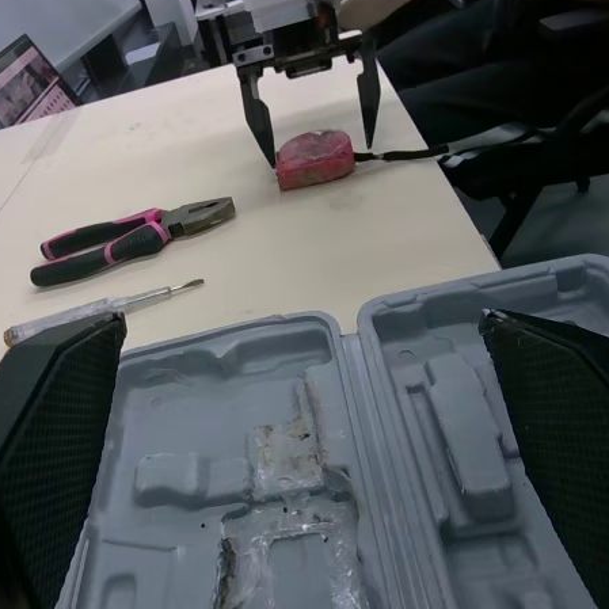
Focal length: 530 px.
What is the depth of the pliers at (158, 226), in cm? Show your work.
Actual size ≈ 15.4 cm
Opposite edges: (33, 268), (232, 202)
Size in the image = sqrt((232 - 33)^2 + (268 - 202)^2) = 210 px
Depth = focal length * actual size / size in the image = 530 * 15.4 / 210 = 38.9 cm
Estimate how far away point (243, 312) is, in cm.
30.8
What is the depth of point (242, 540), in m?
0.195
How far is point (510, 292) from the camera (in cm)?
23.6
